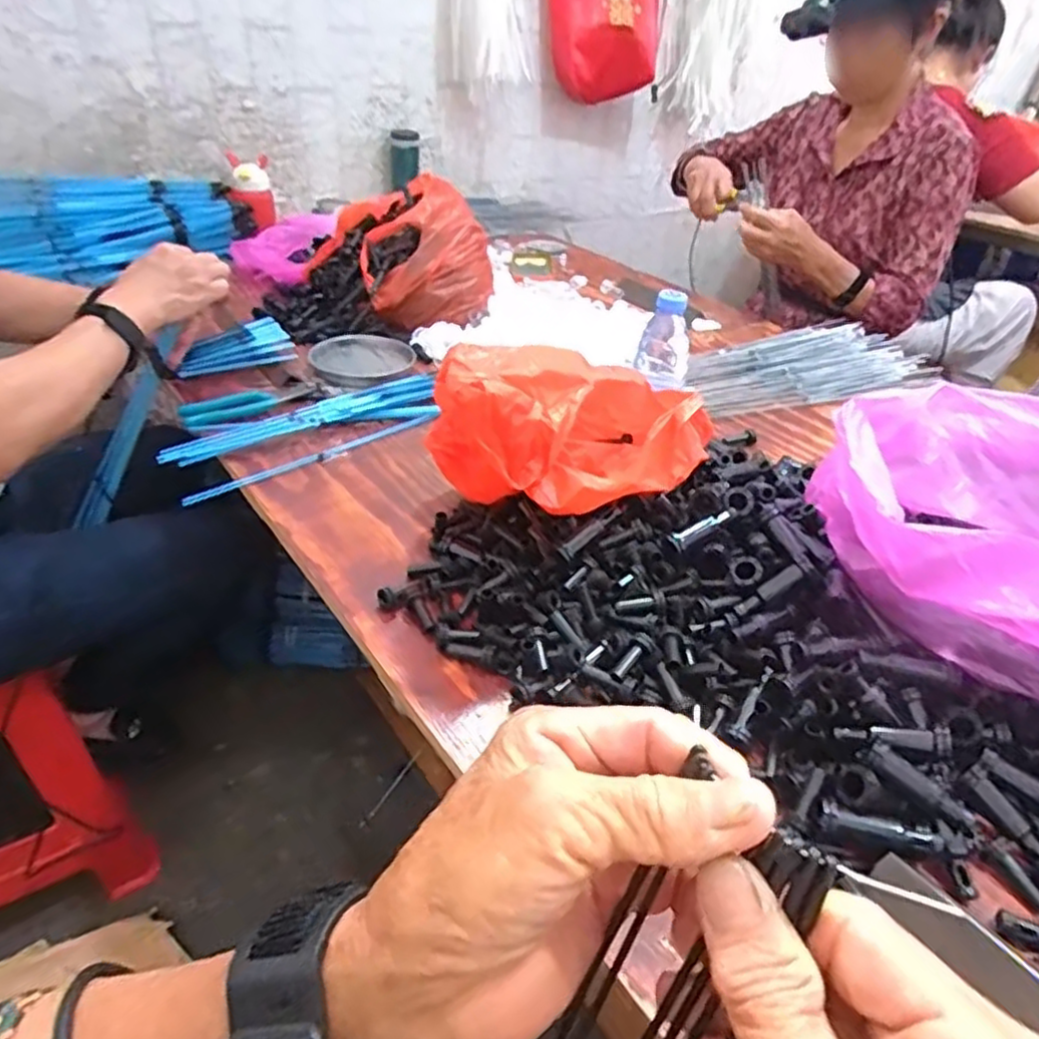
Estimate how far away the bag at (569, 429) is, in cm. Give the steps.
Edges: (434, 394), (713, 436)
True size ≈ 24.7 cm
Size in pixels = √((713 - 434)² + (436 - 394)²) = 282 px
Focal length ≈ 710 px
Depth = focal length × true size / size in pixels = 710 × 24.7 / 282 = 62.2 cm
